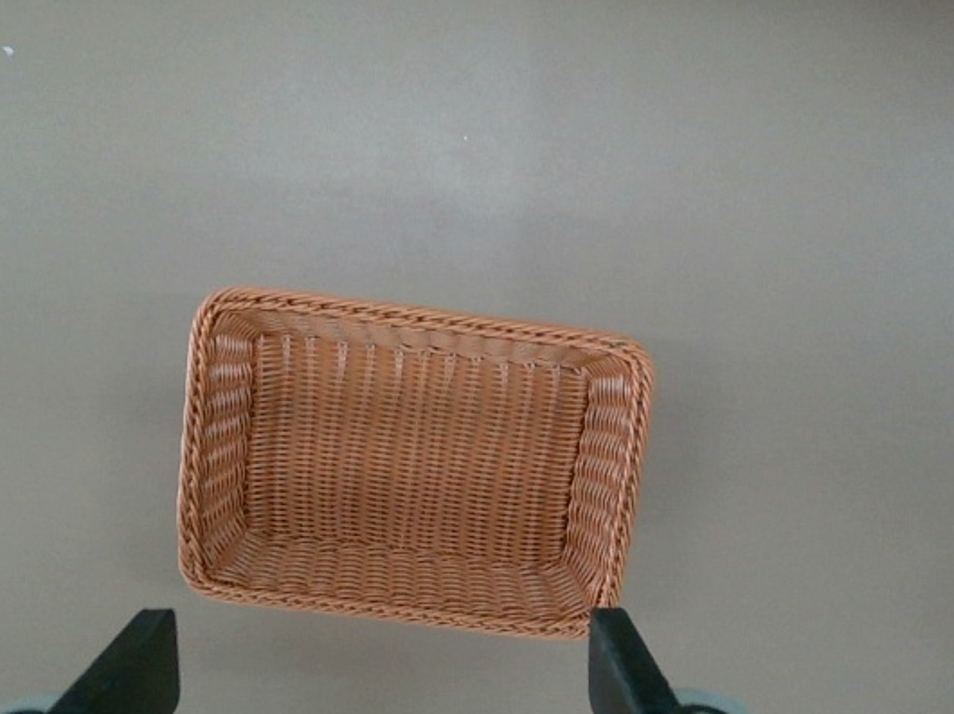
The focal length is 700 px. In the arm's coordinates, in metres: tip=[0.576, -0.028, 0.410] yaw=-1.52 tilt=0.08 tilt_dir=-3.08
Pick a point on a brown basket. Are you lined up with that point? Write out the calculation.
Brown basket: pixel (413, 464)
Going straight down, the gripper lands at: (416, 350)
Offset right in the picture ≈ -0.005 m
Offset up in the picture ≈ -0.097 m
Picture right, in the arm's axes = (cos(yaw), sin(yaw)) = (cos(-1.52), sin(-1.52)) = (0.051, -0.999)
Picture up, in the arm's axes = (-sin(yaw), cos(yaw)) = (0.999, 0.051)
Move = offset right × picture right + offset up × picture up = -0.005 × (0.051, -0.999) + (-0.097) × (0.999, 0.051) = (-0.097, 0.000) m
Goal = tip + move = (0.576, -0.028) + (-0.097, 0.000) = (0.479, -0.028) m
Length of the move = √((-0.097)² + 0.000²) = 0.097 m
Lined up (within 0.02 m)? 0.097 ≥ 0.02, so no
